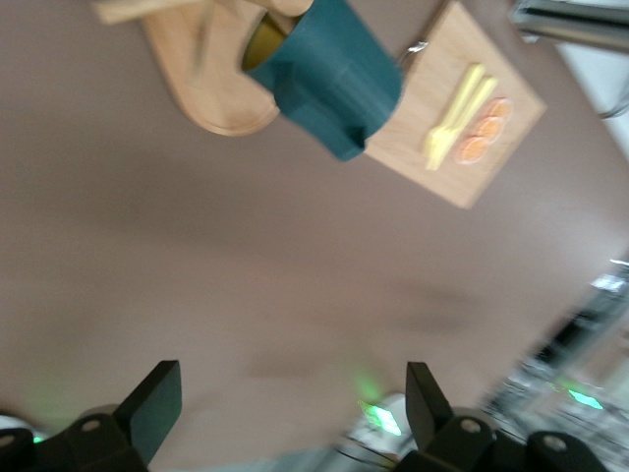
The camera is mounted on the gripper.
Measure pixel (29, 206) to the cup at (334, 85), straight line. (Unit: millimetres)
about 405 millimeters

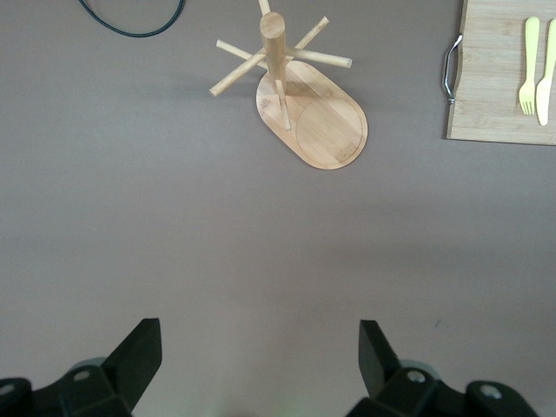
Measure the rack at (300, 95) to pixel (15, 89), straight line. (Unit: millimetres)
about 518 millimeters

